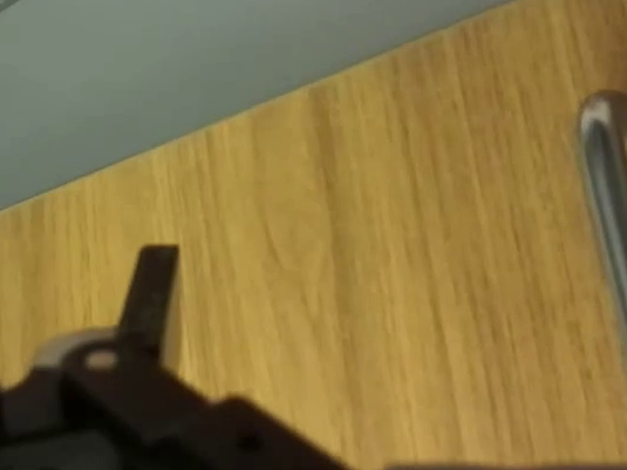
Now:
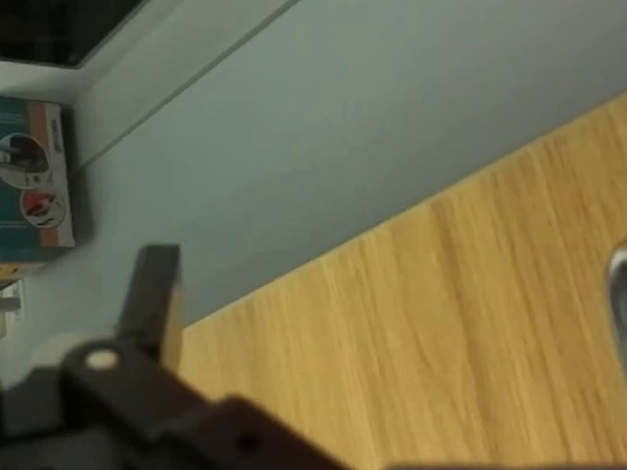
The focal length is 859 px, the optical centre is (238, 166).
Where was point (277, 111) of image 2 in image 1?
[77, 52]
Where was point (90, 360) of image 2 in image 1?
on the gripper
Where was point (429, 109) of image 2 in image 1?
[231, 61]
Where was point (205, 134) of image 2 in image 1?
[0, 70]
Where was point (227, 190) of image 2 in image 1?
[17, 133]
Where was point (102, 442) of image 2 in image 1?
on the gripper
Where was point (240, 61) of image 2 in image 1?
out of view
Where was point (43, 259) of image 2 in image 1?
out of view
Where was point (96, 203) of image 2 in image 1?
out of view
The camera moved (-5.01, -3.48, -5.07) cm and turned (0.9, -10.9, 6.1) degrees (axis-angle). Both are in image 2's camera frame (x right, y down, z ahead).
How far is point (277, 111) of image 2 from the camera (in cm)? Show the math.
Match in image 1: (77, 52)
Lens distortion: small
Corrected for the turn = (77, 52) rotated by (-0.9, 10.9, -6.1) degrees = (232, 76)
Disparity in x = 232 - 277 = -45 px
Pixels from centre = 232 - 238 = -6 px
Depth = (focal length · move right - pixels from centre · move ahead) / disparity = (859 · (-5.01) - (-6) · (-5.07)) / (-45) = (-4303.59 - 30.42) / (-45) = -4334.01 / (-45) = 96.3 cm
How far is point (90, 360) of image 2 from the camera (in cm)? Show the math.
Match in image 1: it moves with the camera, so can't triangulate
Depth by eye ≈ 11.4 cm
